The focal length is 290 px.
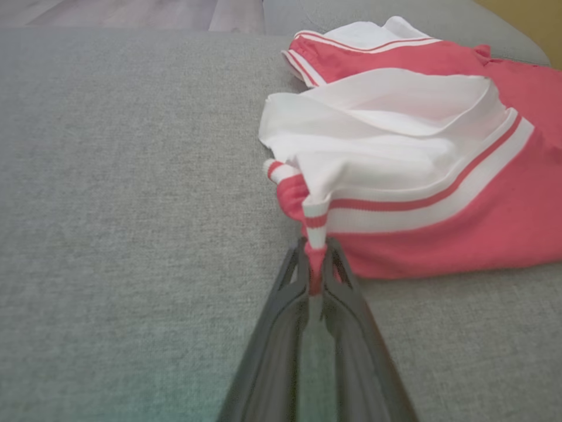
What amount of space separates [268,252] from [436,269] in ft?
0.227

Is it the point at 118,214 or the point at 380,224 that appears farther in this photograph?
the point at 118,214

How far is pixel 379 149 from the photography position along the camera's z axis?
0.396ft

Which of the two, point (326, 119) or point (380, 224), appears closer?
point (380, 224)

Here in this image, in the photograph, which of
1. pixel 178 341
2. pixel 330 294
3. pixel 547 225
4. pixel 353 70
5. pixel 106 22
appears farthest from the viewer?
pixel 106 22

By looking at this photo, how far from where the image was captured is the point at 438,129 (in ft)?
0.424

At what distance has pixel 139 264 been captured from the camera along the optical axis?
0.113 metres

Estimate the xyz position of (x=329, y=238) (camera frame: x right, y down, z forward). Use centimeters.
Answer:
(1.7, 0.9, 9.6)

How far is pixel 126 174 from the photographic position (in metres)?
0.142

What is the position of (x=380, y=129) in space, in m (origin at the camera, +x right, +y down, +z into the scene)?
(0.048, -0.039, 0.135)

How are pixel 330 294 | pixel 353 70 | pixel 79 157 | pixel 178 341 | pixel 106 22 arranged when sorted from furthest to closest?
pixel 106 22 → pixel 353 70 → pixel 79 157 → pixel 178 341 → pixel 330 294

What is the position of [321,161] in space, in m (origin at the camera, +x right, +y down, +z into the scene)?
(0.015, -0.018, 0.102)

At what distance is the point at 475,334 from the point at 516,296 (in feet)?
0.100

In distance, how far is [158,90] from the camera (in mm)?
192

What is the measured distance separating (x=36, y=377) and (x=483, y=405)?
0.147 metres

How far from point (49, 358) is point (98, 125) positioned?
0.120 m

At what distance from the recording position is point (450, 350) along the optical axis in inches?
3.84

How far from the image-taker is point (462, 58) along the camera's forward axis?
20.1 cm

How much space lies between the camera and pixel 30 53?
229 millimetres

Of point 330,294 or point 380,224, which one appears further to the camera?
point 380,224

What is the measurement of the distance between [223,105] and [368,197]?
0.121 metres

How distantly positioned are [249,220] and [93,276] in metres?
0.061

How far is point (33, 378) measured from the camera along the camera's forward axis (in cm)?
8.9
